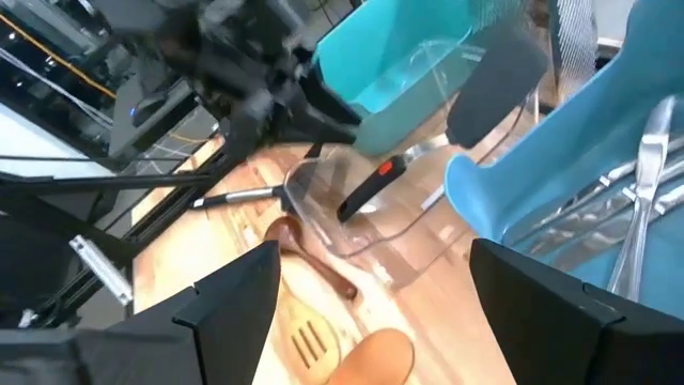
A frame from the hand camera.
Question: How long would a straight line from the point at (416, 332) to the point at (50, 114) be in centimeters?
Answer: Straight line: 376 cm.

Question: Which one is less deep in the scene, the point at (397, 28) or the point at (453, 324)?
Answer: That's the point at (453, 324).

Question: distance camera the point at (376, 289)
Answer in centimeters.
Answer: Roughly 38 cm.

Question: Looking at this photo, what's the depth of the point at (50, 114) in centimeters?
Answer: Its depth is about 292 cm.

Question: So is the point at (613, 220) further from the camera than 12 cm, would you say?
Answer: yes

